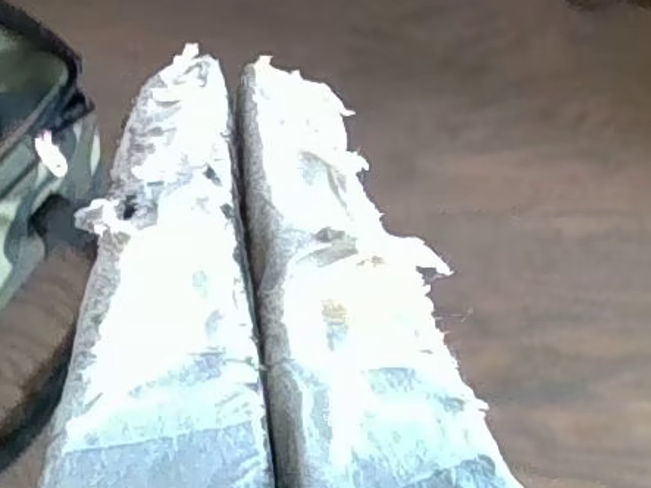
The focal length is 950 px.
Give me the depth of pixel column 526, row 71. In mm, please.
Roughly 826 millimeters.
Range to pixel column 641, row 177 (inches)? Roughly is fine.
32 inches or so.
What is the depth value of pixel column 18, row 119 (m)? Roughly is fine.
0.58 meters or so.
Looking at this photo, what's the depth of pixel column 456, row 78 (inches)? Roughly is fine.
I'd estimate 32 inches.
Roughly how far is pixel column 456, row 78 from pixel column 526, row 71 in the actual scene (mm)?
approx 59 millimeters
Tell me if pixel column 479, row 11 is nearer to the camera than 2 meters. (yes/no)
Yes
